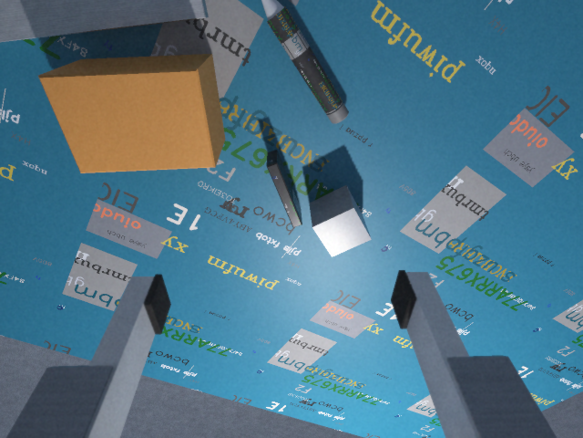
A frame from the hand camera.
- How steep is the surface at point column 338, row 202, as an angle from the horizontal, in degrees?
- 90°
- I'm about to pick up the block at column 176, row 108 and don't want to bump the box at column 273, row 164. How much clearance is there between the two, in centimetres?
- 3 cm
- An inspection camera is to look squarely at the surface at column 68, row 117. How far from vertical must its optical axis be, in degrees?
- 0°
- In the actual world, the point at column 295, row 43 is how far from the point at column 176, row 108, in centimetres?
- 8 cm
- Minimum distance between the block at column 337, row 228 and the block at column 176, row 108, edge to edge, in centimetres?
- 9 cm
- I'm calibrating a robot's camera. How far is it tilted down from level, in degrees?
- 55°
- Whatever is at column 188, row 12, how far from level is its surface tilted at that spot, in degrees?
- 0°
